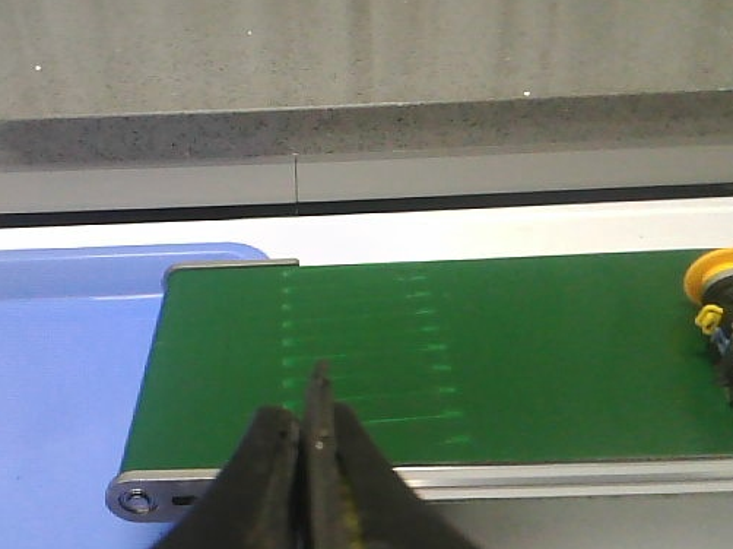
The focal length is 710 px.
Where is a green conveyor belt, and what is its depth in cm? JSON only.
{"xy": [522, 358], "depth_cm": 35.0}
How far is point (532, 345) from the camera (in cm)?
35.7
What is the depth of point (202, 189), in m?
0.590
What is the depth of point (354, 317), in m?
0.381
